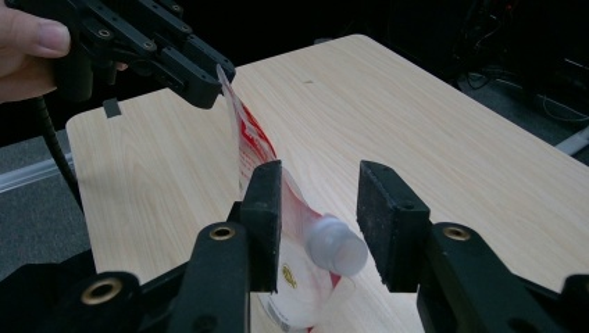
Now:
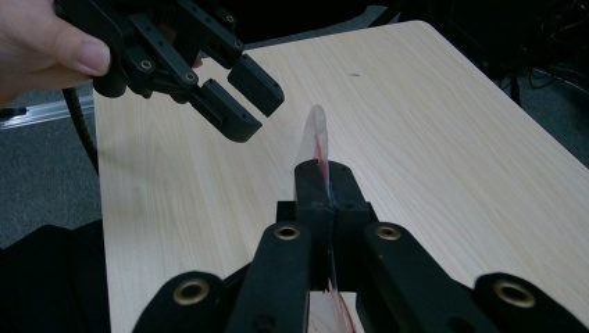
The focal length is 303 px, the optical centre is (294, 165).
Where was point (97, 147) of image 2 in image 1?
[77, 176]
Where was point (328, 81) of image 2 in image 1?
[286, 90]
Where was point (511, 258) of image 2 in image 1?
[473, 205]
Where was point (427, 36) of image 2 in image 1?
[367, 46]
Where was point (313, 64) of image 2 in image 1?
[270, 79]
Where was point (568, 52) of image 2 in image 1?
[494, 55]
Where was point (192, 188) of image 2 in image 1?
[174, 194]
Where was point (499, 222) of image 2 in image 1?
[456, 178]
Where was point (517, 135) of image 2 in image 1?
[457, 109]
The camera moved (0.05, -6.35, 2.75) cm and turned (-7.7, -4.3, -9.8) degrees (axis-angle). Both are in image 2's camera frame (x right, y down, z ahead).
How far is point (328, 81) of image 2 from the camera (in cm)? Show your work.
In image 1: (286, 90)
Lens distortion: small
With the camera's turn undone = (286, 90) rotated by (7.7, 4.3, 9.8) degrees = (326, 47)
Disparity in y = 47 − 81 = -34 px
Pixels from centre = 47 − 165 = -118 px
Depth = (focal length × move down − pixels from centre × move ahead) / disparity = (303 × (-6.35) − (-118) × 2.75) / (-34) = (-1924.05 − (-324.5)) / (-34) = -1599.55 / (-34) = 47.0 cm
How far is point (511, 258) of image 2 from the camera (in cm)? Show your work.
In image 1: (473, 205)
Lens distortion: small
With the camera's turn undone = (473, 205) rotated by (7.7, 4.3, 9.8) degrees = (495, 198)
Disparity in y = 198 − 258 = -60 px
Pixels from centre = 198 − 165 = 33 px
Depth = (focal length × move down − pixels from centre × move ahead) / disparity = (303 × (-6.35) − 33 × 2.75) / (-60) = (-1924.05 − 90.75) / (-60) = -2014.8 / (-60) = 33.6 cm
